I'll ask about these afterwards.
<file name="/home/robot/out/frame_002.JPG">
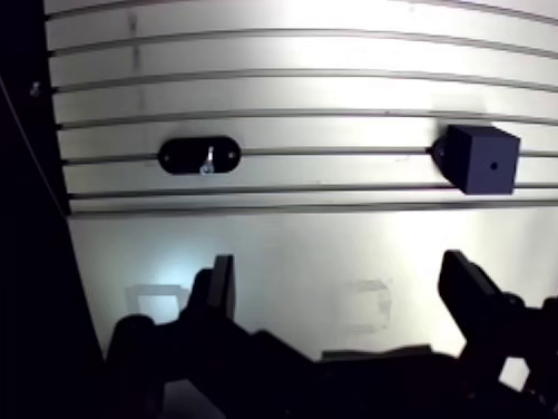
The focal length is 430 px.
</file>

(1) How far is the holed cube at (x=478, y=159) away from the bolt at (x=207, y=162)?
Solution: About 32.6 cm.
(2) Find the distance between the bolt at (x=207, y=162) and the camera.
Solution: 49.4 cm from the camera.
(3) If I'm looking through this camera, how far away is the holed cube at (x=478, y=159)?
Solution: Somewhere near 47.9 cm.
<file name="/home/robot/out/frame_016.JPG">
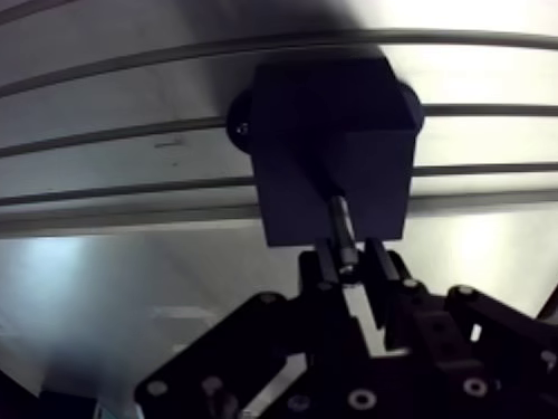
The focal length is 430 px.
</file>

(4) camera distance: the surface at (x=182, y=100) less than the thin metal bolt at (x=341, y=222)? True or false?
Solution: false
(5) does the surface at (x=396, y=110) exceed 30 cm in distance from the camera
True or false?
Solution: false
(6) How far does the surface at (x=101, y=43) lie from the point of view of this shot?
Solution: Its depth is about 21.8 cm.
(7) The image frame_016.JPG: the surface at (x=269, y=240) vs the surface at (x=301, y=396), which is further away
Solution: I'd go with the surface at (x=269, y=240).
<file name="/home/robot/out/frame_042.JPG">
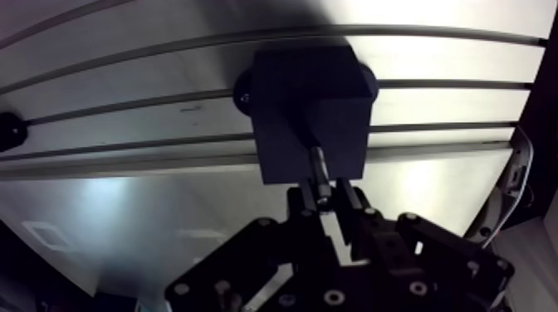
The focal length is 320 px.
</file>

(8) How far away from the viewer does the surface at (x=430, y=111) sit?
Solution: 26.5 cm or so.
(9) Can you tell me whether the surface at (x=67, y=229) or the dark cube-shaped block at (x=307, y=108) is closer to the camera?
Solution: Should be the dark cube-shaped block at (x=307, y=108).
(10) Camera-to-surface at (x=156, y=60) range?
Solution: I'd say 24.0 cm.
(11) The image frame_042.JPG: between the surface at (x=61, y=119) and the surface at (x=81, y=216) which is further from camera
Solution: The more distant is the surface at (x=81, y=216).
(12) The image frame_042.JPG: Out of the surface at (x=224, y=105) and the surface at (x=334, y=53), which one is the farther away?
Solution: I'd go with the surface at (x=224, y=105).
